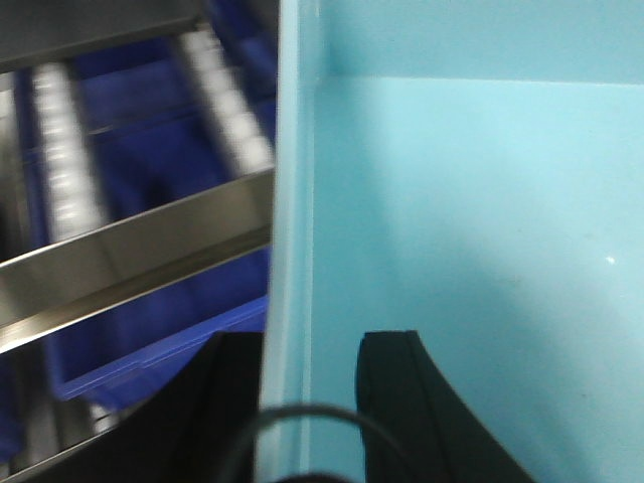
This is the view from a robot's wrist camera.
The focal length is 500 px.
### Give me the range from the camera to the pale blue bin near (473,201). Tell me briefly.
Roughly 21.1 cm.

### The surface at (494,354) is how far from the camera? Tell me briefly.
Estimated at 18.3 cm.

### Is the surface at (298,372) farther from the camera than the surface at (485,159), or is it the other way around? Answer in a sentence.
The more distant is the surface at (485,159).

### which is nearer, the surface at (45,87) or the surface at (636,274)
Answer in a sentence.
Pretty sure it's the surface at (636,274).

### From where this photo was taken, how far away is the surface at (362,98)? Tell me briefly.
About 23.4 cm from the camera.

